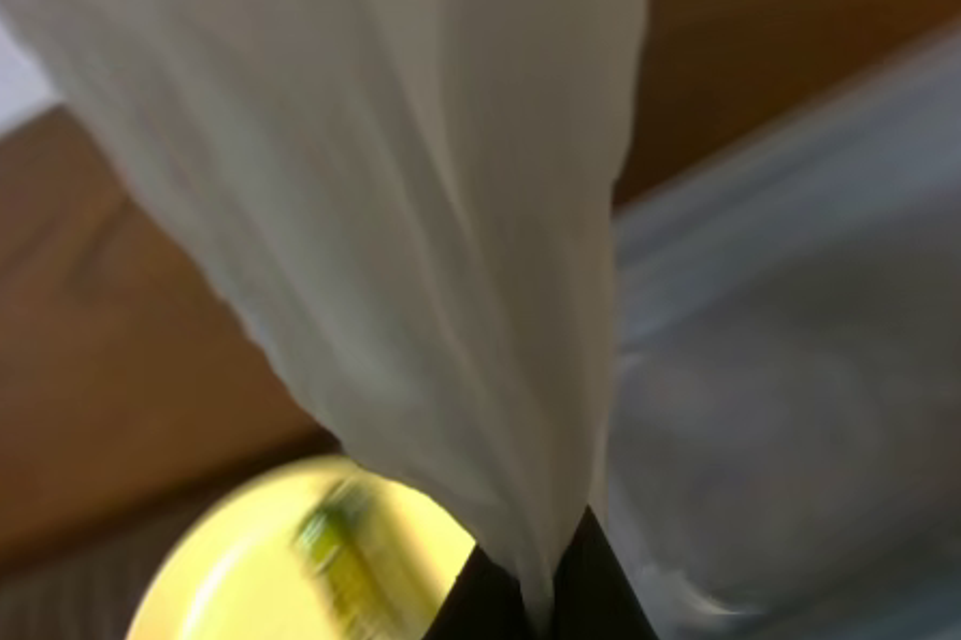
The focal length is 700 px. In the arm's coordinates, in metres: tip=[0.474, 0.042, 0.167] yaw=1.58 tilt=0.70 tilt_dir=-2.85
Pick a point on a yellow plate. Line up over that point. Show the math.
Yellow plate: at (231, 632)
Going straight down, the gripper lands at: (640, 511)
Offset right in the picture ≈ -0.165 m
Offset up in the picture ≈ -0.050 m
Picture right, in the arm's axes = (cos(yaw), sin(yaw)) = (cos(1.58), sin(1.58)) = (-0.009, 1.000)
Picture up, in the arm's axes = (-sin(yaw), cos(yaw)) = (-1.000, -0.009)
Move = offset right × picture right + offset up × picture up = -0.165 × (-0.009, 1.000) + (-0.050) × (-1.000, -0.009) = (0.051, -0.165) m
Target = tip + move = (0.474, 0.042) + (0.051, -0.165) = (0.525, -0.123) m
Distance to move = √(0.051² + (-0.165)²) = 0.173 m
Already lined up (within 0.02 m)? 0.173 ≥ 0.02, so no
